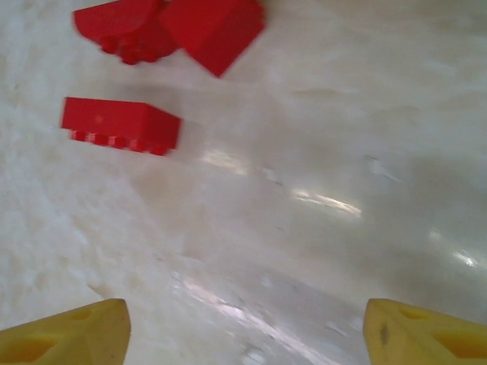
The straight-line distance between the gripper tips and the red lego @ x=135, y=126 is 11.6cm.
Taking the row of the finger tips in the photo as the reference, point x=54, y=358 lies below it.
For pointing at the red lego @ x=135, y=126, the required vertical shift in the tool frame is up.
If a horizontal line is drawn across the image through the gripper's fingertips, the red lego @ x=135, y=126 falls above it.
